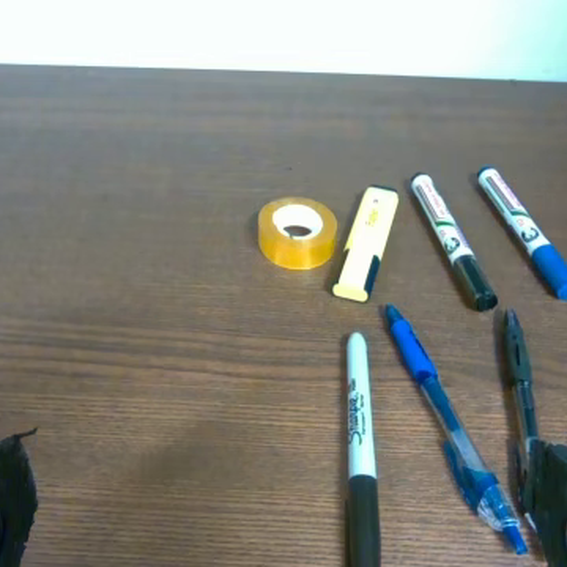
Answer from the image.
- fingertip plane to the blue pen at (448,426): 129 millimetres.
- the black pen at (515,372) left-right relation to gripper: Right.
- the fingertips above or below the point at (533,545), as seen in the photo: Above.
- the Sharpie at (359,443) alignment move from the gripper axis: Right 34 millimetres, down 97 millimetres.
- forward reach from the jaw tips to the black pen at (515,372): 158 millimetres.
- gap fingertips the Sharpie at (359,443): 154 millimetres.
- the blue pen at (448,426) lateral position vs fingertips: Right 80 millimetres.
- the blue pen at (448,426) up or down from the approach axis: Down.
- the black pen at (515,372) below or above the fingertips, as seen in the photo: Above.
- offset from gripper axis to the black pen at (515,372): Right 123 millimetres, down 87 millimetres.
